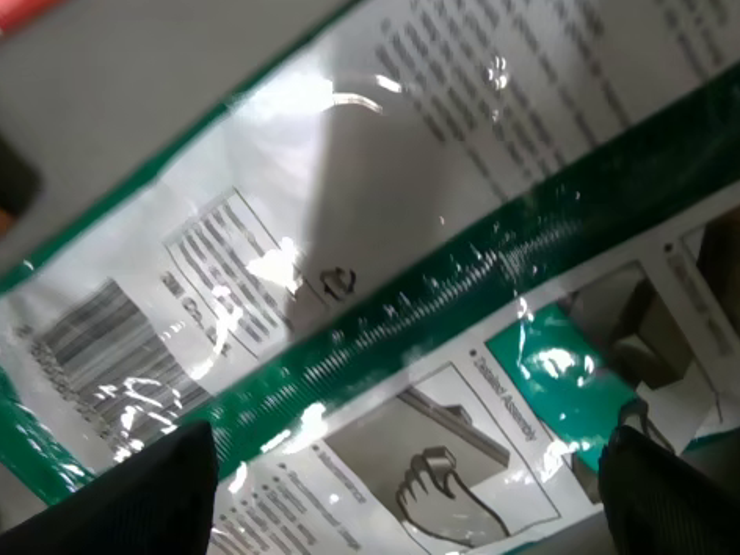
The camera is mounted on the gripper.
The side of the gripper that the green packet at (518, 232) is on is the right.
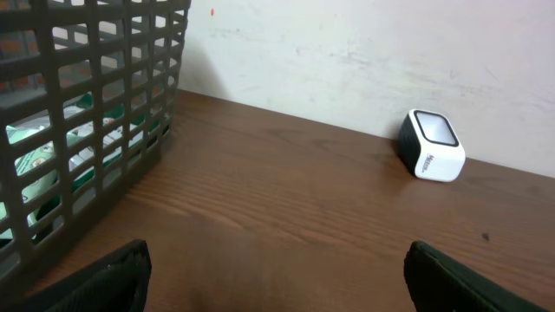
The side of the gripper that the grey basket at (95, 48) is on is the left.
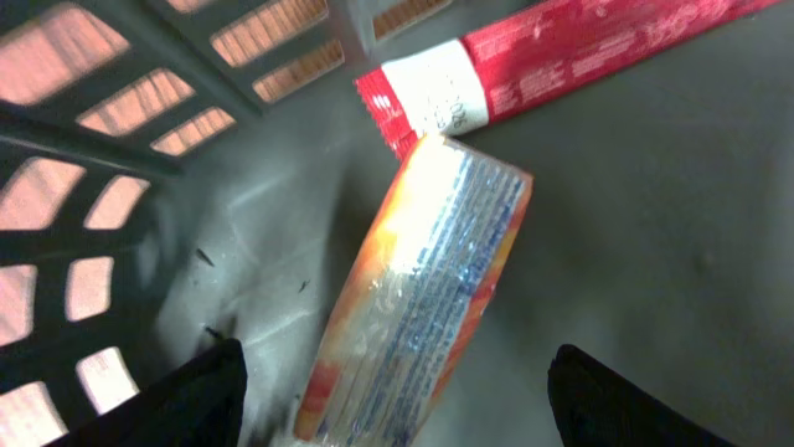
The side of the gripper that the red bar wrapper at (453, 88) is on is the right.
